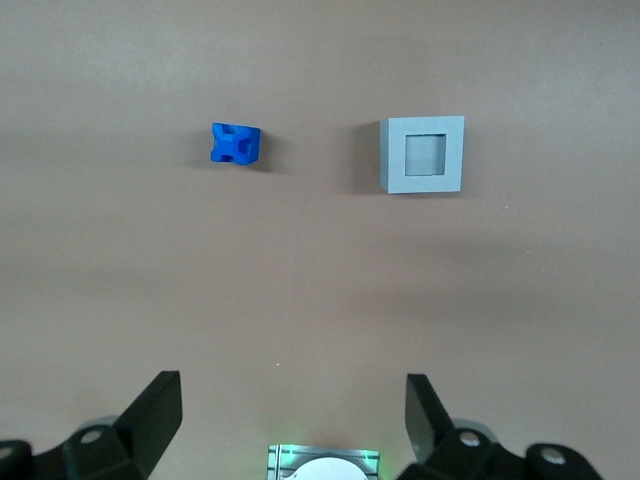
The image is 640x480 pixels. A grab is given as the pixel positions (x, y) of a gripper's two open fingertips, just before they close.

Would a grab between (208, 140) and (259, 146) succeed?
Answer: Yes

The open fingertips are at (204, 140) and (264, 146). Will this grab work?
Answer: Yes

